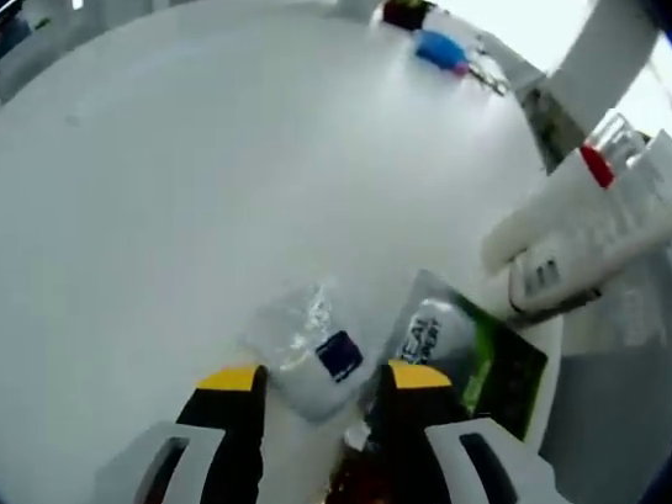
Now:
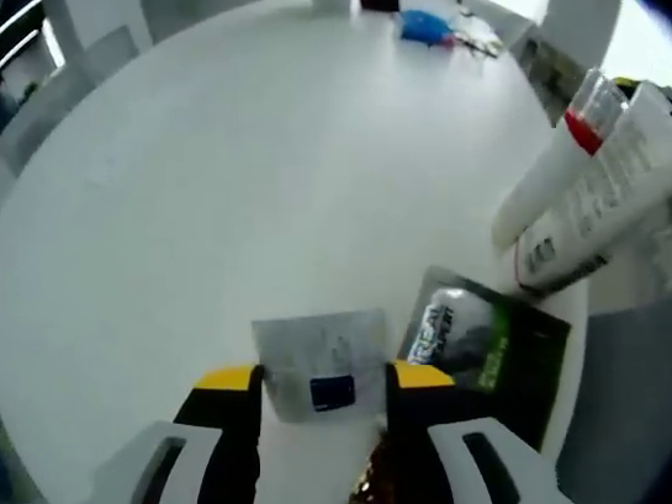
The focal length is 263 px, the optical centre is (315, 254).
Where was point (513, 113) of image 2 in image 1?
[511, 149]
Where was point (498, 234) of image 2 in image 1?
[489, 256]
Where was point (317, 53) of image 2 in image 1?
[331, 49]
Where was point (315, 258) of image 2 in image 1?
[297, 240]
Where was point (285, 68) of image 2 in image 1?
[297, 54]
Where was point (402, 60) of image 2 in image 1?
[413, 77]
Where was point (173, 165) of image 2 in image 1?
[160, 118]
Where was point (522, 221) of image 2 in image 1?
[519, 243]
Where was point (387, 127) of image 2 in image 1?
[391, 130]
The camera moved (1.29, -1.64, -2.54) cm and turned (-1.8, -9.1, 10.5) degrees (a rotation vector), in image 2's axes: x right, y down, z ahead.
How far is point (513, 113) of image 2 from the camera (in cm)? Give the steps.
In image 1: (511, 149)
Lens distortion: too large to triangulate
Depth by eye: about 28.1 cm
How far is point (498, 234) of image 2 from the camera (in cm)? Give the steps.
In image 1: (489, 256)
Lens distortion: too large to triangulate
Depth by eye: about 18.5 cm
